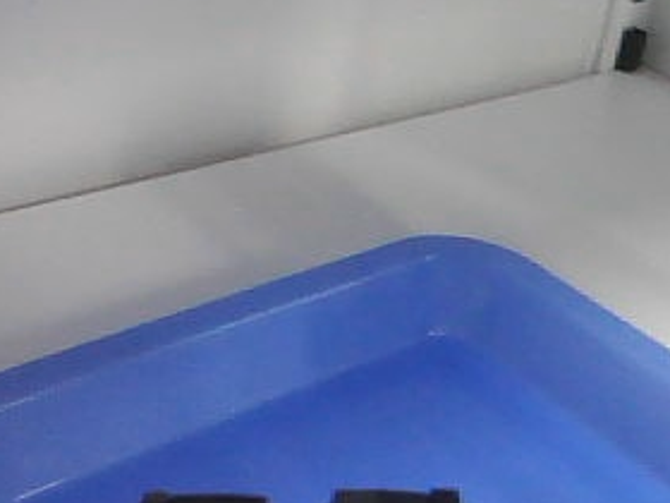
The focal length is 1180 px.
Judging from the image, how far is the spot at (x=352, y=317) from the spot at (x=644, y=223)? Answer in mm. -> Roughly 192 mm
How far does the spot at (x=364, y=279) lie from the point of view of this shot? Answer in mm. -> Roughly 409 mm
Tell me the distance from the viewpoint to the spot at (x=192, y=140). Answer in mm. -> Roughly 539 mm
